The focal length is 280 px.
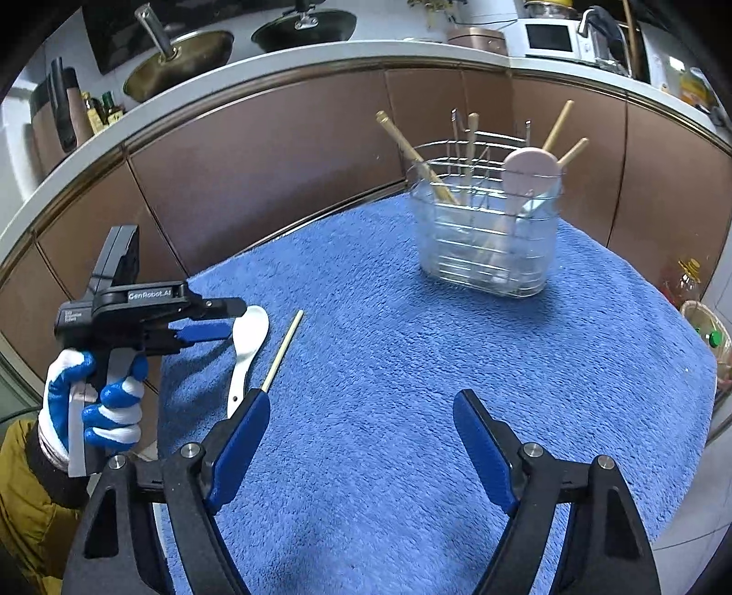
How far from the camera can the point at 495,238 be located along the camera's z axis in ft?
0.721

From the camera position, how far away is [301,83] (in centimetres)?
39.9

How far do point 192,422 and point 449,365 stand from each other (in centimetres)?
24.7

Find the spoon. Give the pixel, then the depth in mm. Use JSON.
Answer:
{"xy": [247, 347], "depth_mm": 270}

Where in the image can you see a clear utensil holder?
(489, 238)

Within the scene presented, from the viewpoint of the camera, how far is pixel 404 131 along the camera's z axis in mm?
582

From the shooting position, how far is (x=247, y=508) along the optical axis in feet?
0.542

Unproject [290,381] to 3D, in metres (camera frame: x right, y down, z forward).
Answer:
(-0.065, 0.057, 0.244)

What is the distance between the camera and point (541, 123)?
0.665 metres

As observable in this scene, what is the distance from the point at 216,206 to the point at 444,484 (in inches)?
21.79

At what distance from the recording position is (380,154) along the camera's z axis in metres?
0.590

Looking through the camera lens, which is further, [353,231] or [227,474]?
[353,231]

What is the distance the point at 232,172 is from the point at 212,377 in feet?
1.282

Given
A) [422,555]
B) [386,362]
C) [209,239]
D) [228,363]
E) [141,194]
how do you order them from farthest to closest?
[209,239] → [141,194] → [228,363] → [386,362] → [422,555]

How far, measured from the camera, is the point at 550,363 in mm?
200

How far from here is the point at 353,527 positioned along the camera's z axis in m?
0.149

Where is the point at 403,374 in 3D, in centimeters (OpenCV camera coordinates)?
(3.5, 4.6, 22.8)

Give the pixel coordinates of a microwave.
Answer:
(549, 39)

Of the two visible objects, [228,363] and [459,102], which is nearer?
[228,363]

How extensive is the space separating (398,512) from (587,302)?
0.273m

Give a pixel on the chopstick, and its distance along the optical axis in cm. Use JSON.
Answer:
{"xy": [282, 350], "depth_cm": 26.8}
